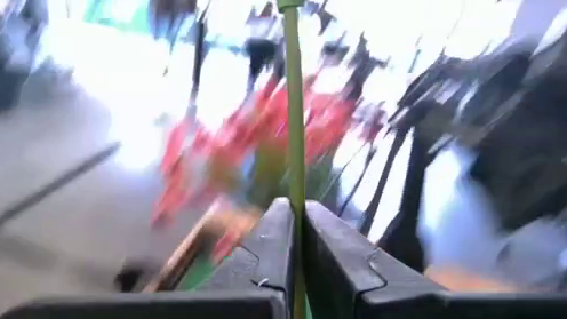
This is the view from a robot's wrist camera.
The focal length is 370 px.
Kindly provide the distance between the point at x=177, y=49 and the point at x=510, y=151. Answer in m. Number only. 4.05
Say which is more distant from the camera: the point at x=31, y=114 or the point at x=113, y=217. point at x=31, y=114
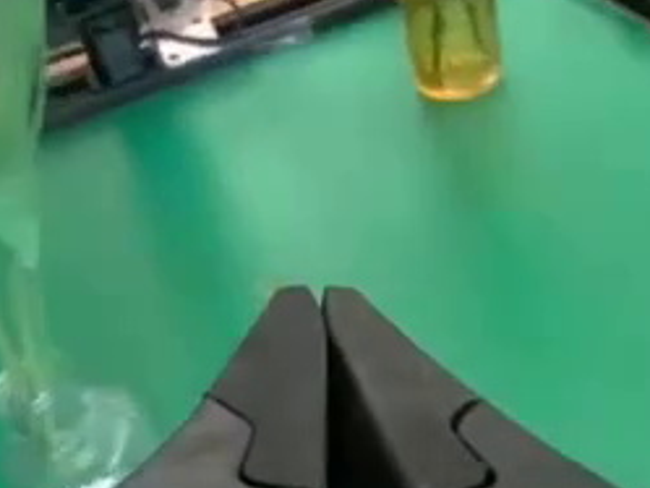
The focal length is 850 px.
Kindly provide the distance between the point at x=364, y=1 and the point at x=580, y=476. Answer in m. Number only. 0.72
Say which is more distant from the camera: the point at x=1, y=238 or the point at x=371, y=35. point at x=371, y=35
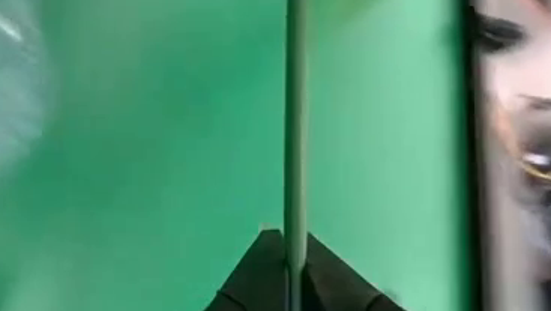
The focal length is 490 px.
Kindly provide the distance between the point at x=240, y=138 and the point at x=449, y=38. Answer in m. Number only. 0.32
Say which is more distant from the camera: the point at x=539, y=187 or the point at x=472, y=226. point at x=539, y=187
